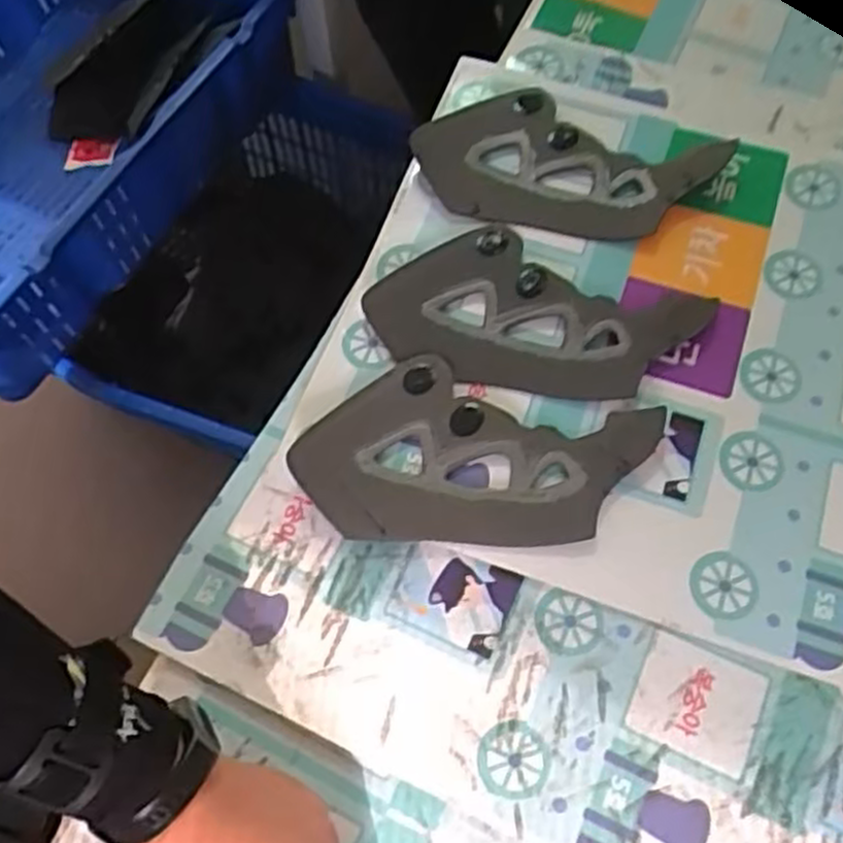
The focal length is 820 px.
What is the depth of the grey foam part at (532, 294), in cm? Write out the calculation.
Opposite edges: (362, 301), (716, 310)
Real span ≈ 24.5 cm
Apparent span = sqrt((716 - 362)^2 + (310 - 301)^2) = 354 px
Distance from the camera = focal length * real span / apparent span = 820 * 24.5 / 354 = 56.8 cm
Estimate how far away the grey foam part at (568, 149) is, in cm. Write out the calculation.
Opposite edges: (412, 132), (681, 198)
Real span ≈ 20.9 cm
Apparent span = sqrt((681 - 412)^2 + (198 - 132)^2) = 277 px
Distance from the camera = focal length * real span / apparent span = 820 * 20.9 / 277 = 61.9 cm
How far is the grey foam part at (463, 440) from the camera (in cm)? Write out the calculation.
Opposite edges: (294, 442), (644, 461)
Real span ≈ 22.1 cm
Apparent span = sqrt((644 - 294)^2 + (461 - 442)^2) = 351 px
Distance from the camera = focal length * real span / apparent span = 820 * 22.1 / 351 = 51.6 cm
